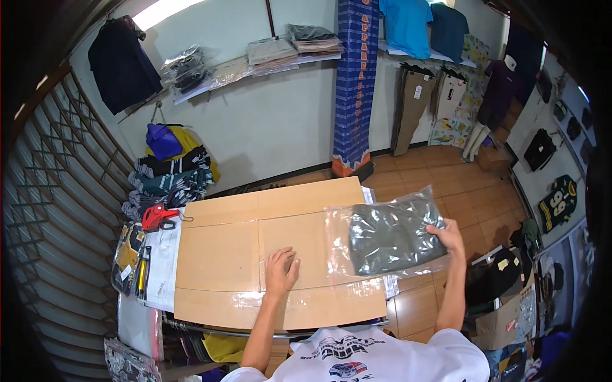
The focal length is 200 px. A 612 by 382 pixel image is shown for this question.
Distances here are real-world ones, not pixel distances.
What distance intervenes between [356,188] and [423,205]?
0.257 meters

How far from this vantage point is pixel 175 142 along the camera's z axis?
3.927 feet

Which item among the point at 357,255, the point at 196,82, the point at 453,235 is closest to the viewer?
the point at 453,235

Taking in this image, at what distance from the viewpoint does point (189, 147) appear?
52.96 inches

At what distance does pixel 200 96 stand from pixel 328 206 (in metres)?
1.372

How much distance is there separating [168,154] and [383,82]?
6.088 ft

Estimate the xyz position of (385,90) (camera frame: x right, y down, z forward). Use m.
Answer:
(0.767, -0.969, 1.501)

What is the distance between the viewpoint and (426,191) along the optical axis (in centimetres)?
53.1

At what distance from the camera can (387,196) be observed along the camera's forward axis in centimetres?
154.7

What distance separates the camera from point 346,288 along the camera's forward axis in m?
0.522

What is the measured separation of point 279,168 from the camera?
196.8cm

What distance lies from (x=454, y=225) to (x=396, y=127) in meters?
1.505

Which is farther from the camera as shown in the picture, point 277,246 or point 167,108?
point 167,108

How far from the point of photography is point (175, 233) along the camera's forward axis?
707 mm

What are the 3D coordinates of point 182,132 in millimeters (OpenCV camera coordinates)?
(-925, -490, 1249)

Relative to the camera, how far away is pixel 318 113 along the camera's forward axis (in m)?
1.569

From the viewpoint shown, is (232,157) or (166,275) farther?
(232,157)

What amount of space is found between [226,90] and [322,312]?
1556mm

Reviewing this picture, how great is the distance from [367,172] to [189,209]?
1.574m

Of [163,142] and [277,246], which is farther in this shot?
[163,142]

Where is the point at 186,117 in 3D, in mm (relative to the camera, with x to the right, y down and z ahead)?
(-985, -664, 1353)

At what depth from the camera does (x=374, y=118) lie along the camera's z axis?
164.0 cm

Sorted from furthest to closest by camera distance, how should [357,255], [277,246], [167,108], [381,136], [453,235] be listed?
[381,136] → [167,108] → [277,246] → [357,255] → [453,235]
